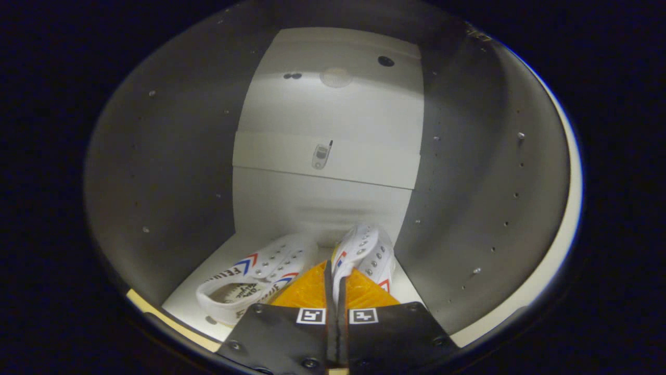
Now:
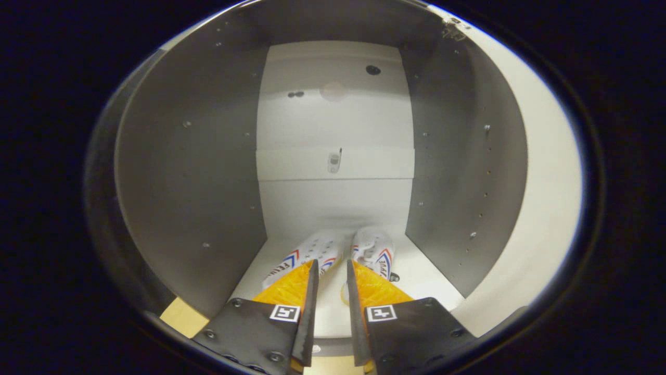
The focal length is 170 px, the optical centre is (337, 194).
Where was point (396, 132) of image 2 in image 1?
[402, 131]
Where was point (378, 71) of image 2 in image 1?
[391, 63]
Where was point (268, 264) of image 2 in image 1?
[224, 263]
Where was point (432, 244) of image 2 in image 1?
[421, 271]
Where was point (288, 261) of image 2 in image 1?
[240, 266]
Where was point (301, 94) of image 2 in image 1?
[298, 76]
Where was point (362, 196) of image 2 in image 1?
[347, 201]
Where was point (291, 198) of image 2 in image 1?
[265, 192]
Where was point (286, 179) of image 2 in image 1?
[263, 169]
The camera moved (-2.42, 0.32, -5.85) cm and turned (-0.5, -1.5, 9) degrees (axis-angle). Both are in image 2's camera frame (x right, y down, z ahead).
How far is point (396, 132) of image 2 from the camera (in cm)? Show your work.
Same point in image 1: (402, 131)
Lens distortion: too large to triangulate
Depth ≈ 32.1 cm
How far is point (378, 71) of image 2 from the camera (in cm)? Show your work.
Same point in image 1: (391, 63)
Lens distortion: too large to triangulate
Depth ≈ 28.3 cm
